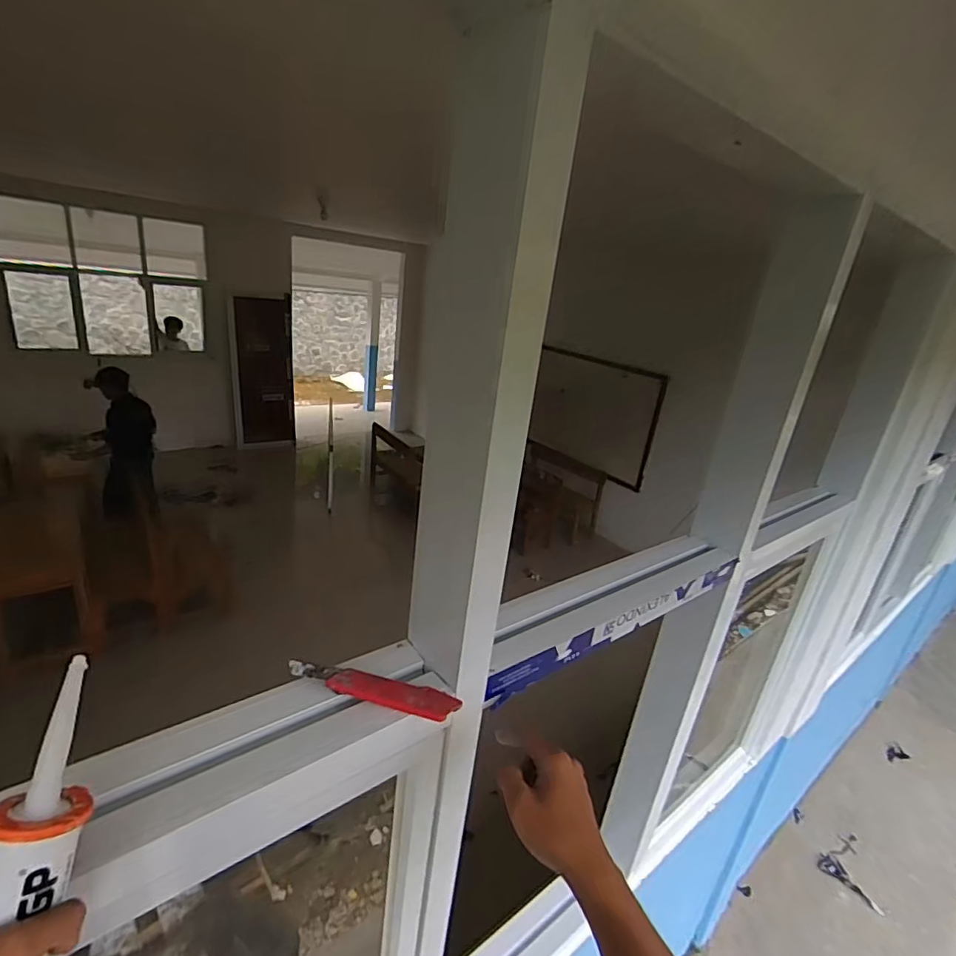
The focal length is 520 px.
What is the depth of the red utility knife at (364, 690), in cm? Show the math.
Opposite edges: (288, 665), (457, 711)
Physical size across the view ≈ 17.9 cm
Size in the image = √((457 - 288)² + (711 - 665)²) = 175 px
Depth = focal length × physical size / size in the image = 520 × 17.9 / 175 = 53.2 cm
